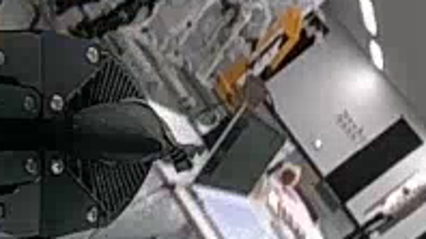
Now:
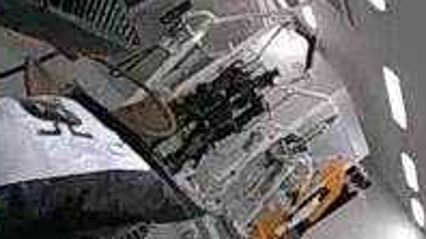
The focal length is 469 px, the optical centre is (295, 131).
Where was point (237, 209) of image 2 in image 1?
[198, 61]
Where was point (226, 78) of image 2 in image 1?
out of view
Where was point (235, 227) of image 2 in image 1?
[198, 78]
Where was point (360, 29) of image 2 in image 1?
out of view
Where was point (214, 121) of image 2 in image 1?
out of view
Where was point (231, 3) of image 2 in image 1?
out of view
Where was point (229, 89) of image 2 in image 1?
out of view
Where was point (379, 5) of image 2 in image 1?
out of view
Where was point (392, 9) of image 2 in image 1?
out of view
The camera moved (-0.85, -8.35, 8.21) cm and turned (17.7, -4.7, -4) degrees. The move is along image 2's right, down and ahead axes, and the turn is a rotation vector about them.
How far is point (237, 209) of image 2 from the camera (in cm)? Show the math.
Same point in image 1: (198, 61)
Lens distortion: small
Without the rotation = (198, 61) rotated by (-17.7, 4.7, 4) degrees = (238, 202)
Parallax in y = 202 - 209 = -7 px, too small to triangulate
Depth by eye ≈ 563.0 cm
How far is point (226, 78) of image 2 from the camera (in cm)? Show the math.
Same point in image 1: out of view, so can't triangulate
Depth by eye ≈ 327.6 cm
